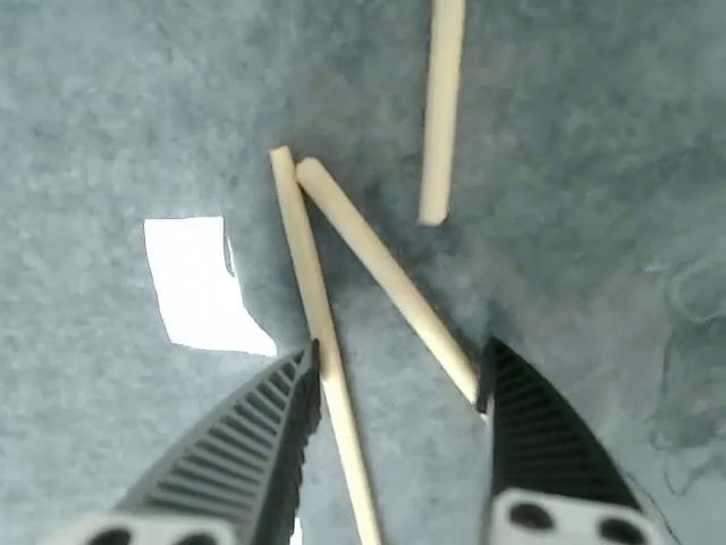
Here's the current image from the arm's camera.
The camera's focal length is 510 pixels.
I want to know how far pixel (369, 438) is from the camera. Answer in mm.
136 mm.
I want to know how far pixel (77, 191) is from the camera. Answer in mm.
107 mm.
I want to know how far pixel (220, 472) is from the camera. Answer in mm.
86 mm.
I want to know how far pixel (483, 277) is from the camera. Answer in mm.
118 mm.
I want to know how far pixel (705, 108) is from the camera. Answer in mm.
104 mm.
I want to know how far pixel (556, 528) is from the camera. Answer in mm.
70 mm.
